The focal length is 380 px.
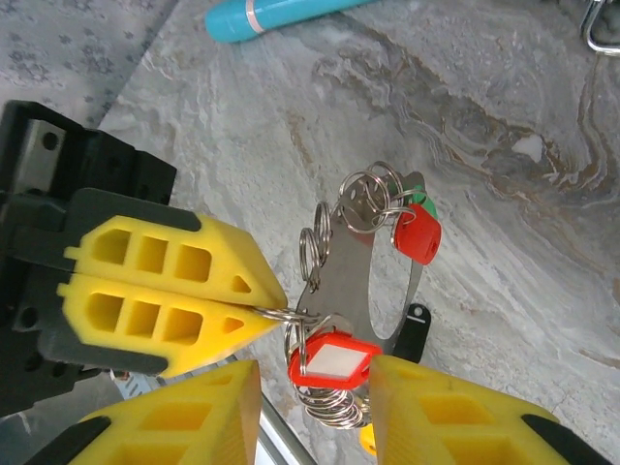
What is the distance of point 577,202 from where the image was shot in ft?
0.83

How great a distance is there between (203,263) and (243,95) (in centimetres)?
35.8

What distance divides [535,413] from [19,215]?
0.14 metres

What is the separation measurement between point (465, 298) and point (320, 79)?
25.4 cm

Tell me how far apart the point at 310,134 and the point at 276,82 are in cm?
8.6

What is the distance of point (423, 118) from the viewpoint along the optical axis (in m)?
0.32

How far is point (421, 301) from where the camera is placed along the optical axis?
0.944 ft

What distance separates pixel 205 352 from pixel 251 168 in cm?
30.9

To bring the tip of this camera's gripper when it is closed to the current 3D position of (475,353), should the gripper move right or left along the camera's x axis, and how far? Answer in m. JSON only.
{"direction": "right", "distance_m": 0.113}

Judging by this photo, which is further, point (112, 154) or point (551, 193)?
point (551, 193)

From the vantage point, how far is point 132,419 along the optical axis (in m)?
0.06

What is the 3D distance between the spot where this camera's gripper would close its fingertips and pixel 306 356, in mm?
34

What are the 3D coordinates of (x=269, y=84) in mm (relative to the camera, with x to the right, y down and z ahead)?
(-46, -164, 418)

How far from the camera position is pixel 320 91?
1.252 ft

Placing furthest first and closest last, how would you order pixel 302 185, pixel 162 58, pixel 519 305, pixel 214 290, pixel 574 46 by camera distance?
pixel 162 58 → pixel 302 185 → pixel 574 46 → pixel 519 305 → pixel 214 290

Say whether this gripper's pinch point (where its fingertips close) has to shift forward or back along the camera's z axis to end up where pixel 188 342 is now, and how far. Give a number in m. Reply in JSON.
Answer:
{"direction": "forward", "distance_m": 0.022}

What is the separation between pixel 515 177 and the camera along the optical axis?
0.28 metres

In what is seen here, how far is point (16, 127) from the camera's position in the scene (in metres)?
0.12

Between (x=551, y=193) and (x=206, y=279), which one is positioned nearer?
(x=206, y=279)

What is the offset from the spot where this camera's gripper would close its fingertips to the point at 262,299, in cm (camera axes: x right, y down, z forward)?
(-1.6, -1.5, 2.3)

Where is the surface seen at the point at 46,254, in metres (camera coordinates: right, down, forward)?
(-0.079, 0.006, 0.112)

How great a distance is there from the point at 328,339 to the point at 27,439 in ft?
1.82

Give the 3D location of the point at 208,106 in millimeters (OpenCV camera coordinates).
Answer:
(-125, -155, 459)

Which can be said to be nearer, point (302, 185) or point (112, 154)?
point (112, 154)

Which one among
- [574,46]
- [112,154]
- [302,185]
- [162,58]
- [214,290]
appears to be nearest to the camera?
[214,290]

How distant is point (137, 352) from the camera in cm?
11.1

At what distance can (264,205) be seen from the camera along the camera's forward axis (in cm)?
38.2
